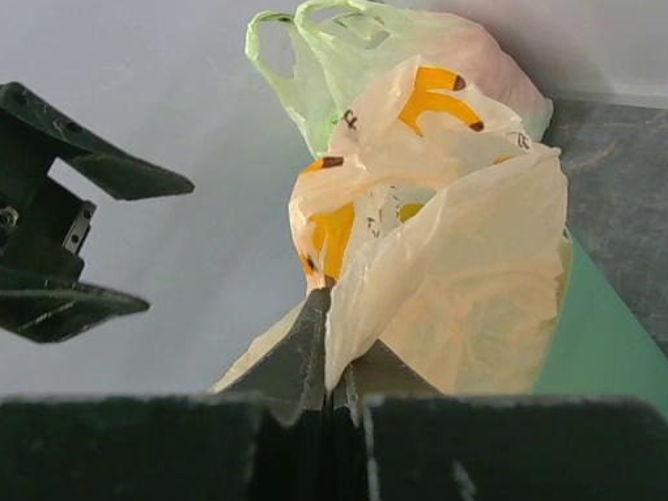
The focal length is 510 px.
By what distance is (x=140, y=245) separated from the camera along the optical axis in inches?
31.77

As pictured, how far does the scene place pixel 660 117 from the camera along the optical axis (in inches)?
23.29

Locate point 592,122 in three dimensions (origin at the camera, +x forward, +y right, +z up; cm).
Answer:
(65.9, 34.1, 16.9)

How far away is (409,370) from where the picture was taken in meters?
0.088

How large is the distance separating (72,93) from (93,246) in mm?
225

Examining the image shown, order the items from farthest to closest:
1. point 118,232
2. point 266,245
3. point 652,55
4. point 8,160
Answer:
point 266,245
point 118,232
point 652,55
point 8,160

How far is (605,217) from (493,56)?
0.236 metres

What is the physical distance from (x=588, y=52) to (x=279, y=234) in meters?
0.554

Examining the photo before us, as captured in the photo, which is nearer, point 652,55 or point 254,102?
point 652,55

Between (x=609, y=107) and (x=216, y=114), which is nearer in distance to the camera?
(x=609, y=107)

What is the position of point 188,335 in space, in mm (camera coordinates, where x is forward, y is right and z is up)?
(897, -252, -147)

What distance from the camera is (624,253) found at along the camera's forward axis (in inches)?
21.68

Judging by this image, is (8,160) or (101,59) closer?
(8,160)

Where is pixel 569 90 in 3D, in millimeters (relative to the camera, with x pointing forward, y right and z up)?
(707, 334, 226)

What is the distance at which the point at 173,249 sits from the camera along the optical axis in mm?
833

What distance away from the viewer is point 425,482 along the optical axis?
0.031m

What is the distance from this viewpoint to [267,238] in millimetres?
906

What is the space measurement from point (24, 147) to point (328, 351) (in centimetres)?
30.1

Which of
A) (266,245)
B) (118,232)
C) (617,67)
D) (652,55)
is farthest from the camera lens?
(266,245)

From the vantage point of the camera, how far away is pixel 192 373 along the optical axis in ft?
3.034

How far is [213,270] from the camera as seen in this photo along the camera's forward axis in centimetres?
87.8

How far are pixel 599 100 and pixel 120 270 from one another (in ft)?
2.431

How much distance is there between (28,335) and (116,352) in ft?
1.914
